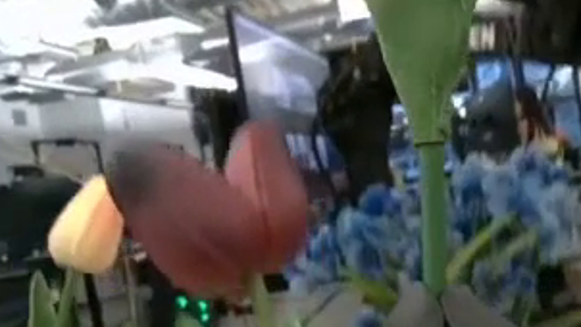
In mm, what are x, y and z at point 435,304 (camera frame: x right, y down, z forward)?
(22, 21, 89)

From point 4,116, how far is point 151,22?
1489 mm

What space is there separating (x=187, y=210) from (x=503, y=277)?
0.246 m

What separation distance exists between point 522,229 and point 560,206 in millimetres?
27

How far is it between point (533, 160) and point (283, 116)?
116.0cm

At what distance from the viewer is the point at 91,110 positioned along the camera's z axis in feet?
18.469

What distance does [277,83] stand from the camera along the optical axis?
151.4 centimetres

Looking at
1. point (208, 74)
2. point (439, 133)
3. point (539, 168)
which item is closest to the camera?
point (439, 133)

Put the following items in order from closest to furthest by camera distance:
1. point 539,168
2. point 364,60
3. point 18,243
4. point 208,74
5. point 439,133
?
point 439,133, point 539,168, point 364,60, point 18,243, point 208,74

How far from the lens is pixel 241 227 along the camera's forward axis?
0.164 m

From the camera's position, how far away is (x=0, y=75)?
5.361 meters

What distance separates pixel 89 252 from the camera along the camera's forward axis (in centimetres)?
31.0

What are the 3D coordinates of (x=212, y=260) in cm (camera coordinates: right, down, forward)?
(-1.9, 2.5, 16.2)

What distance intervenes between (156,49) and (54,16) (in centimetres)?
83.4

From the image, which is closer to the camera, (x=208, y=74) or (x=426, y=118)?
(x=426, y=118)

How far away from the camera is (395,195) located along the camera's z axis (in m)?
0.423

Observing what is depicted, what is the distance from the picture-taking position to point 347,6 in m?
5.046

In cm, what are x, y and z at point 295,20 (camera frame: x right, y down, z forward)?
(6.2, -115.9, 522.4)

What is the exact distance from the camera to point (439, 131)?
0.110 m

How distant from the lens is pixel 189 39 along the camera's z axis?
18.447 feet

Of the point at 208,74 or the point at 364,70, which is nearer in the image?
the point at 364,70

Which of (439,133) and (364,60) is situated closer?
(439,133)

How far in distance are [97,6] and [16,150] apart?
150.2cm
